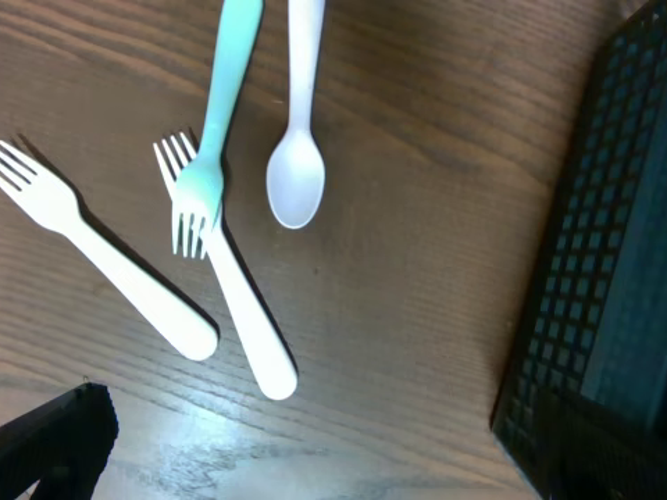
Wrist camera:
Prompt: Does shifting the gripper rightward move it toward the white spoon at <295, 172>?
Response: no

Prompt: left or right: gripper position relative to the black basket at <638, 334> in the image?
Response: left

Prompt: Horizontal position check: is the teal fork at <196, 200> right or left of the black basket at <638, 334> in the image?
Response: left

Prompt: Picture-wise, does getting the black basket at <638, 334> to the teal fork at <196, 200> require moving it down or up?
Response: up

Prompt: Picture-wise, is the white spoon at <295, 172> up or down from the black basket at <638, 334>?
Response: up

